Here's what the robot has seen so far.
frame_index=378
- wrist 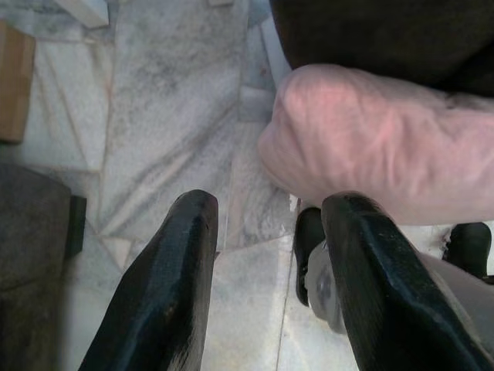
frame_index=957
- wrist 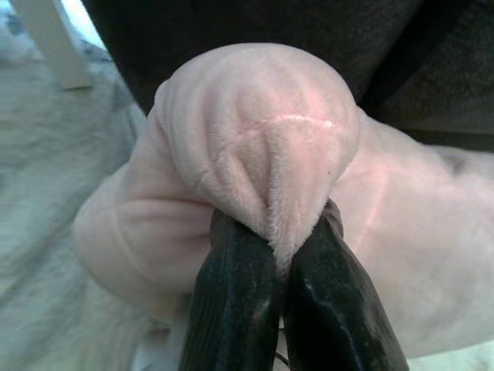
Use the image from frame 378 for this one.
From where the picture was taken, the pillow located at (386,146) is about 331 millimetres away.
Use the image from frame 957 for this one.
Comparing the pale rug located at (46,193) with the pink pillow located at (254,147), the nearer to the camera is the pink pillow.
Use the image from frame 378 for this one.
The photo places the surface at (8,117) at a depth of 661 millimetres.
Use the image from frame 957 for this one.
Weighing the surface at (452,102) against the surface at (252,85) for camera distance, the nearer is the surface at (252,85).
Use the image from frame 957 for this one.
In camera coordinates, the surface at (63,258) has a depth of 421 millimetres.
